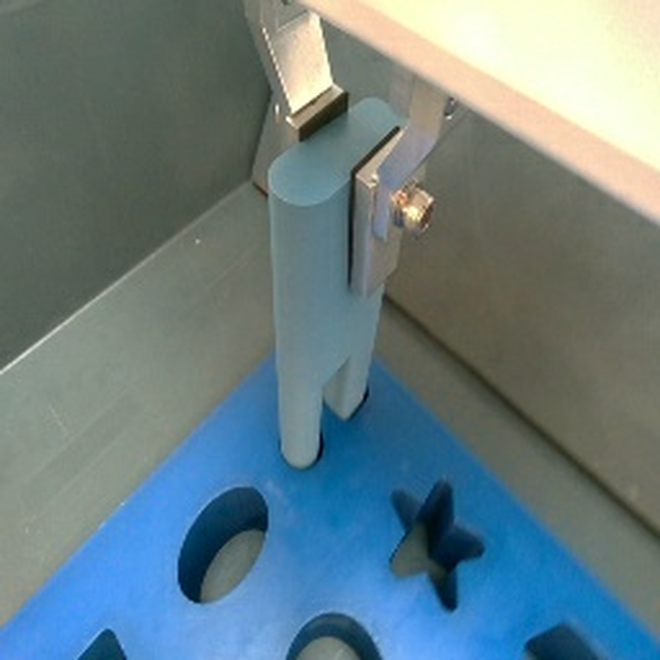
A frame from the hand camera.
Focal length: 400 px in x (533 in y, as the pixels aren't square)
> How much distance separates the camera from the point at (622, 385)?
25 centimeters
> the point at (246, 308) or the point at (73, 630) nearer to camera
the point at (73, 630)
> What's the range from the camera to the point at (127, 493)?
24 centimeters
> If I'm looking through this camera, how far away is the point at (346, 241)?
13 centimeters
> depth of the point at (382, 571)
18 centimeters
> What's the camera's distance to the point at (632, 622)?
18 centimeters
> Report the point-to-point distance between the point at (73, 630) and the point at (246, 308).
19 centimeters
